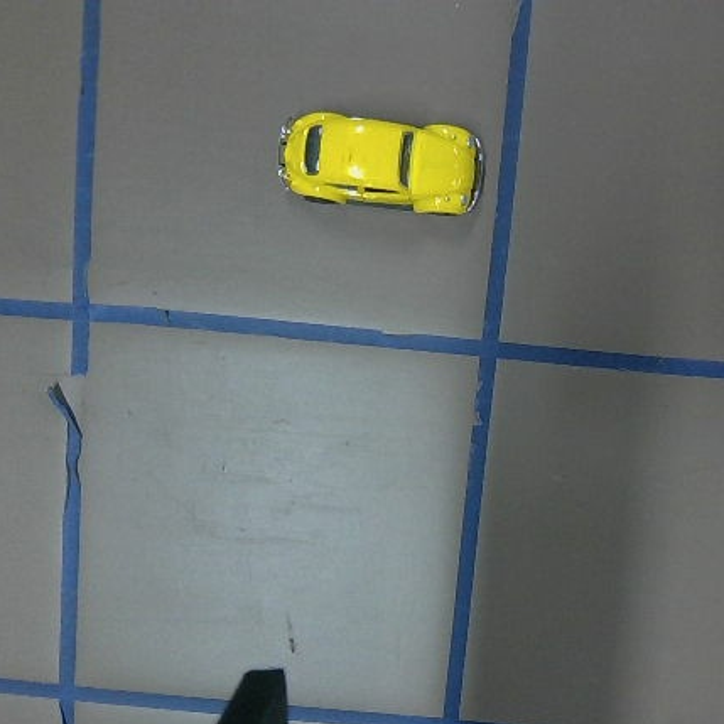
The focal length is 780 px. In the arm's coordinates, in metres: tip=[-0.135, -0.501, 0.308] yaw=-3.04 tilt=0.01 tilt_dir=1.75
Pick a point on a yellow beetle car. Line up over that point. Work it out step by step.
Yellow beetle car: pixel (336, 159)
Spot straight below the gripper: (478, 440)
Gap right in the image ≈ -0.077 m
Gap up in the image ≈ 0.160 m
Image right, in the arm's axes = (cos(yaw), sin(yaw)) = (cos(-3.04), sin(-3.04)) = (-0.995, -0.101)
Image up, in the arm's axes = (-sin(yaw), cos(yaw)) = (0.101, -0.995)
Move = gap right · image right + gap up · image up = -0.077 · (-0.995, -0.101) + 0.160 · (0.101, -0.995) = (0.093, -0.151) m
Goal = tip + move = (-0.135, -0.501) + (0.093, -0.151) = (-0.042, -0.652) m
Length of the move = √(0.093² + (-0.151)²) = 0.177 m
Lined up before moving (within 0.02 m)? 0.177 ≥ 0.02, so no
